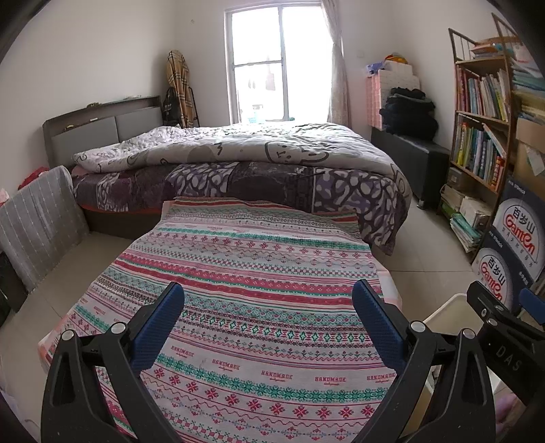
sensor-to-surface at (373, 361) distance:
22.3 centimetres
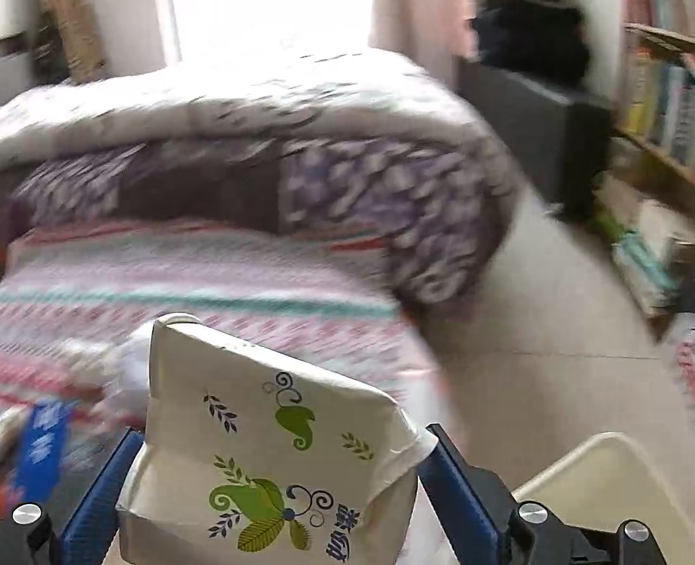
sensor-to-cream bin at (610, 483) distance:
28.8 centimetres
